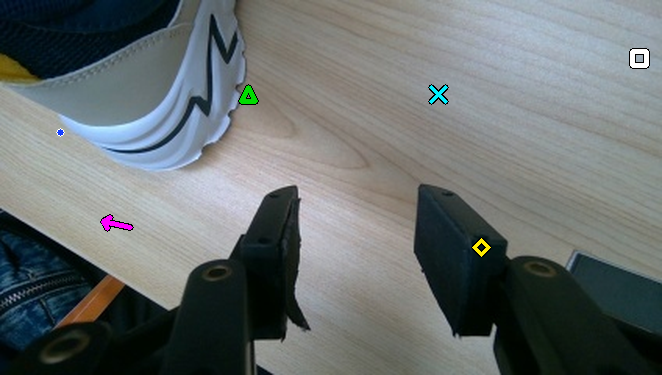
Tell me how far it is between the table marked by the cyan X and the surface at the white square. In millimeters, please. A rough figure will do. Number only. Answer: 80
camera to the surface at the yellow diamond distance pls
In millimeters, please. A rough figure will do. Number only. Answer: 70
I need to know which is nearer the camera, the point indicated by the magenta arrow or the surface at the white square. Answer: surface at the white square
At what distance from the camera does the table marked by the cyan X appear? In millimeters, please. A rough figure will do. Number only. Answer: 154
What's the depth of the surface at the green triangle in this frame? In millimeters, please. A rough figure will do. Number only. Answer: 171
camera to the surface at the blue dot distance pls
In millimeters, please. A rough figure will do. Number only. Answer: 197
